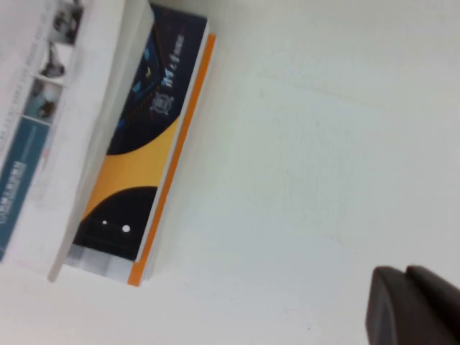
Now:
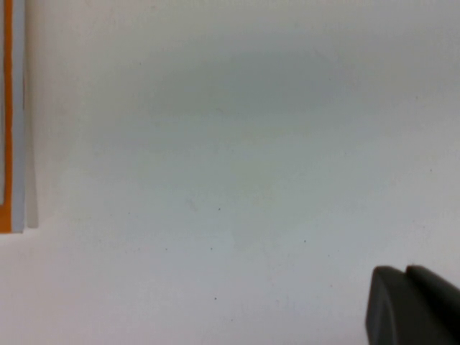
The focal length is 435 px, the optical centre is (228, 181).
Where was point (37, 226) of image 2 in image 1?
[150, 277]
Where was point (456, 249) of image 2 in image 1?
out of view
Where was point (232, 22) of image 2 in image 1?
[379, 166]
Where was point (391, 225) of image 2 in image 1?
out of view
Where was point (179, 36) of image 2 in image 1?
[329, 158]
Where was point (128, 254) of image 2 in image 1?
[219, 334]
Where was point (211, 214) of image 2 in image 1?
[301, 329]
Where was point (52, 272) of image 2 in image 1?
[150, 323]
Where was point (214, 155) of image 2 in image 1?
[321, 279]
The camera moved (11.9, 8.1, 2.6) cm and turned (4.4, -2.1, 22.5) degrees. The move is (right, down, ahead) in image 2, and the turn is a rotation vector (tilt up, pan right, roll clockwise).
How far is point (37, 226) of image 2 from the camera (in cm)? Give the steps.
Same point in image 1: (150, 277)
Lens distortion: small
With the camera's turn undone = (150, 277) rotated by (-4.4, 2.1, -22.5) degrees = (214, 331)
Disparity in x = 214 - 37 = 177 px
Pixels from centre = 214 - 228 = -14 px
Depth = (focal length · move right - pixels from centre · move ahead) / disparity = (435 · 11.9 - (-14) · 2.6) / 177 = (5176.5 - (-36.4)) / 177 = 5212.9 / 177 = 29.5 cm
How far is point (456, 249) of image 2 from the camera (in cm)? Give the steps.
Same point in image 1: out of view, so can't triangulate
Depth by eye ≈ 27.0 cm
